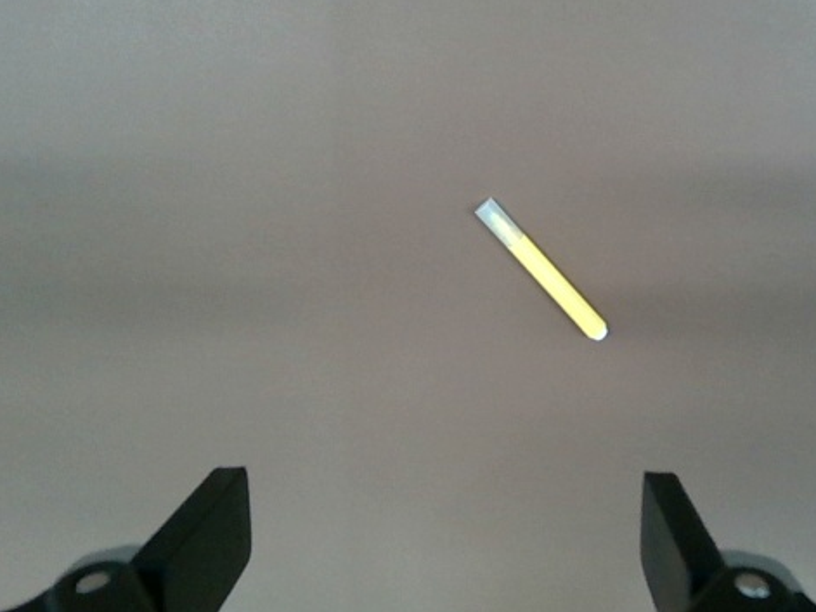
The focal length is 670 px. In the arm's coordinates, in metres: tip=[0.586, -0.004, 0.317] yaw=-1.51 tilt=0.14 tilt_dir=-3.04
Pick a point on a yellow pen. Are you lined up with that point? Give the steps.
Yellow pen: at (543, 273)
Where the gripper would land: (473, 215)
Gap right in the picture ≈ 0.049 m
Gap up in the picture ≈ -0.043 m
Picture right, in the arm's axes = (cos(yaw), sin(yaw)) = (cos(-1.51), sin(-1.51)) = (0.061, -0.998)
Picture up, in the arm's axes = (-sin(yaw), cos(yaw)) = (0.998, 0.061)
Move = gap right * picture right + gap up * picture up = 0.049 * (0.061, -0.998) + (-0.043) * (0.998, 0.061) = (-0.040, -0.052) m
Goal = tip + move = (0.586, -0.004) + (-0.040, -0.052) = (0.546, -0.056) m
Distance to move = sqrt((-0.040)^2 + (-0.052)^2) = 0.066 m
Lined up (within 0.02 m)? 0.066 >= 0.02, so no
